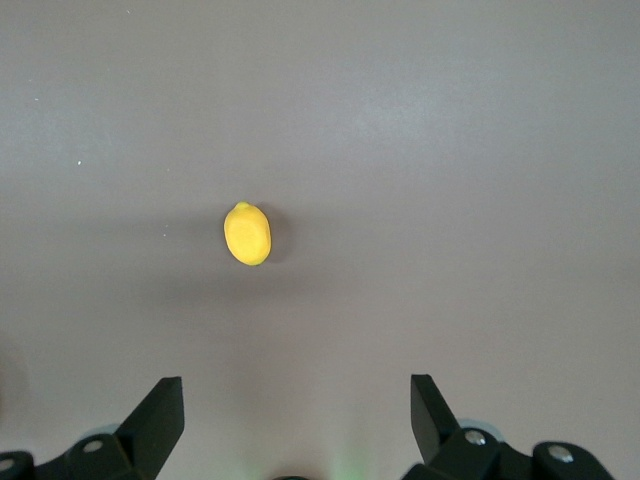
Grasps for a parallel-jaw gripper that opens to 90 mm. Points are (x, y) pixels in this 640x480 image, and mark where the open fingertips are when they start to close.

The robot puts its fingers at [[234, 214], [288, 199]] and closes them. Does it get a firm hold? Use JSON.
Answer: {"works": false, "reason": "finger_hits_object"}

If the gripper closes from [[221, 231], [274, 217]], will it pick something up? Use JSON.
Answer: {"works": true}

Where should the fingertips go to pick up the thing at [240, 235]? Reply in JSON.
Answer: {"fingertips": [[221, 237], [277, 228]]}

